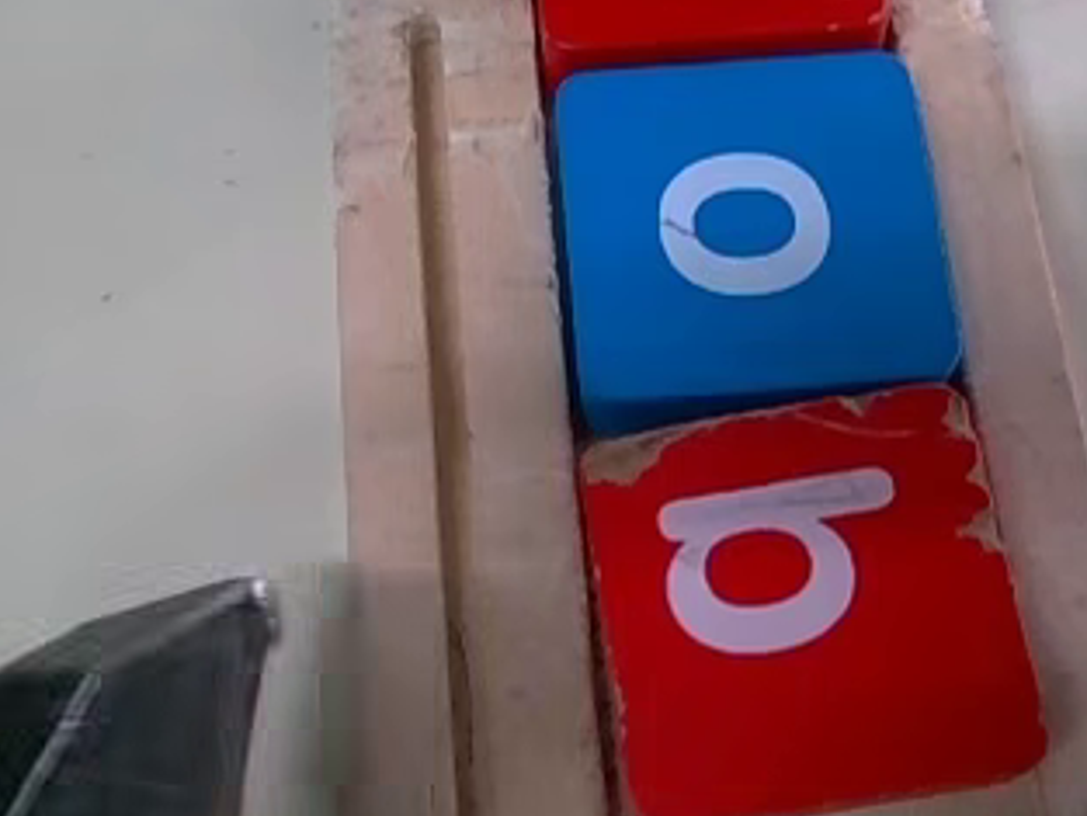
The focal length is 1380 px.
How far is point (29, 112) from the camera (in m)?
0.13
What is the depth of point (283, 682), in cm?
10.9
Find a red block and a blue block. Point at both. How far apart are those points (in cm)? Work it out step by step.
Red block: pixel (814, 647), depth ≈ 9.9 cm
Blue block: pixel (751, 220), depth ≈ 11.2 cm
Gap across the image ≈ 3.4 cm
Depth gap = 11.2 - 9.9 = 1.3 cm
Distance = sqrt(gap across the image^2 + depth gap^2) = sqrt(3.4^2 + 1.3^2) = 3.6 cm
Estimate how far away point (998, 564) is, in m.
0.10
